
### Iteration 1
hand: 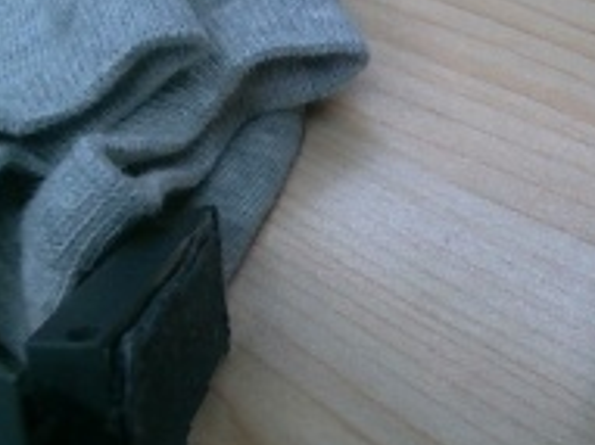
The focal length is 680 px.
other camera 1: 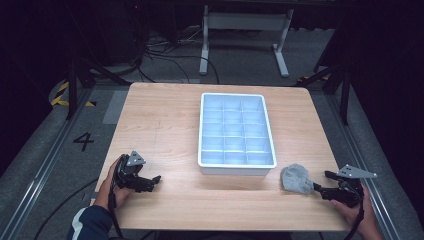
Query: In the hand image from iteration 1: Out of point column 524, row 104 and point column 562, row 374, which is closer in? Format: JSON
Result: {"value": "point column 562, row 374"}
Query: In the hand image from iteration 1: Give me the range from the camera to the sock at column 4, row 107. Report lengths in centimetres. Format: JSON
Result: {"value_cm": 9.6}

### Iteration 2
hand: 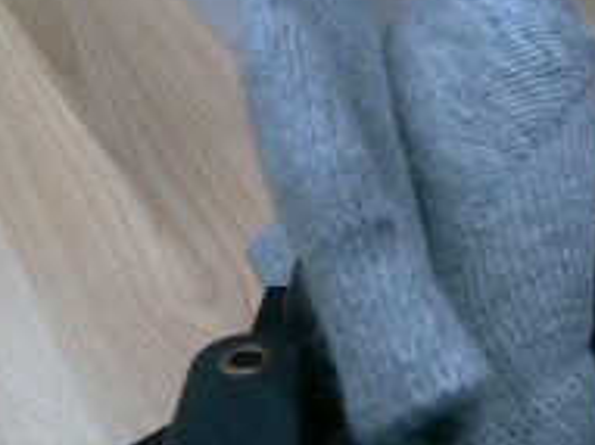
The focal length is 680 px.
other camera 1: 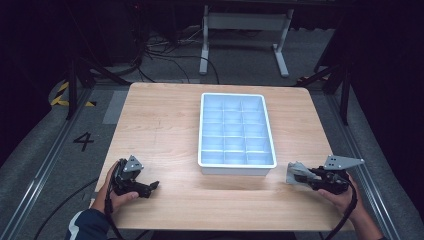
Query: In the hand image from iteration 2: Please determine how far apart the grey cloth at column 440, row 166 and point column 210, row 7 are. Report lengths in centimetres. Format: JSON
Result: {"value_cm": 16.5}
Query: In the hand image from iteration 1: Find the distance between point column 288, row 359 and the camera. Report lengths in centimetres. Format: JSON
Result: {"value_cm": 10.5}
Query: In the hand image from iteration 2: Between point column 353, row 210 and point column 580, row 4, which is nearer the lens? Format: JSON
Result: {"value": "point column 353, row 210"}
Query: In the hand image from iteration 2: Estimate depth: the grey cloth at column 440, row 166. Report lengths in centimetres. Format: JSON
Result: {"value_cm": 7.5}
